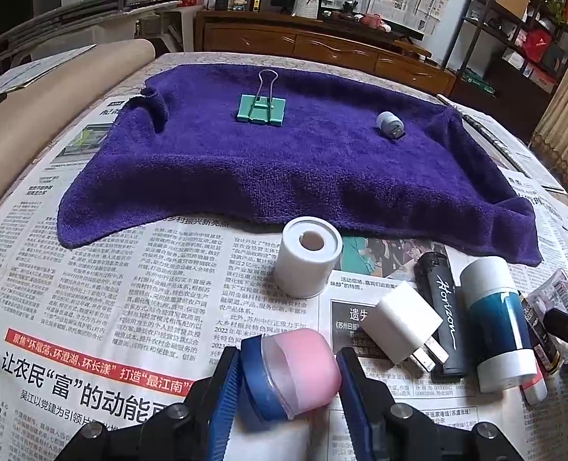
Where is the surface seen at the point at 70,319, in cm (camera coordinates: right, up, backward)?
(-11.1, -4.0, -11.8)

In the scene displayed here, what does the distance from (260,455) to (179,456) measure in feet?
0.183

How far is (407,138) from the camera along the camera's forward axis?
29.6 cm

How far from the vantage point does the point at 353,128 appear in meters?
0.283

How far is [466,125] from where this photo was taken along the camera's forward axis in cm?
42.6

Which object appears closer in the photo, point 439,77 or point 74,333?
point 74,333

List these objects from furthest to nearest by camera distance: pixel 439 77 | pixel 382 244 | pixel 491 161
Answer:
1. pixel 439 77
2. pixel 491 161
3. pixel 382 244

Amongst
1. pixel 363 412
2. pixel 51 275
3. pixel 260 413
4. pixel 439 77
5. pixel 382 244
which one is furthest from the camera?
pixel 439 77

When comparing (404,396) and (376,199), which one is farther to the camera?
(376,199)

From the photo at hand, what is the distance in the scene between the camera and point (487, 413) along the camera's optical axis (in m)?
0.111

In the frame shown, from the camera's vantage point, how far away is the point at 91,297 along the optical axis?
0.130 meters

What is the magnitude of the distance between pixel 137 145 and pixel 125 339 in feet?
0.438

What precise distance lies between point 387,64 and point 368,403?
219.4 cm

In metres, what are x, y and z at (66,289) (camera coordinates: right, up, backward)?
(-0.122, -0.027, -0.130)

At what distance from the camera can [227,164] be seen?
0.511 ft

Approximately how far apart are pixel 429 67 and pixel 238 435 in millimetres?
2319

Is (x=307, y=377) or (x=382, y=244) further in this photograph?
(x=382, y=244)

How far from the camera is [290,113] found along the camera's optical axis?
0.285 meters

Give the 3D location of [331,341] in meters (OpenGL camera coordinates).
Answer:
(0.023, -0.052, -0.133)

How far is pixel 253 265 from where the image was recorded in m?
0.157

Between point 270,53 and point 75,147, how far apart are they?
1922mm

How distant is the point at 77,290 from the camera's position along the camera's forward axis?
0.430 feet

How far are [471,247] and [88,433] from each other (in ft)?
0.788
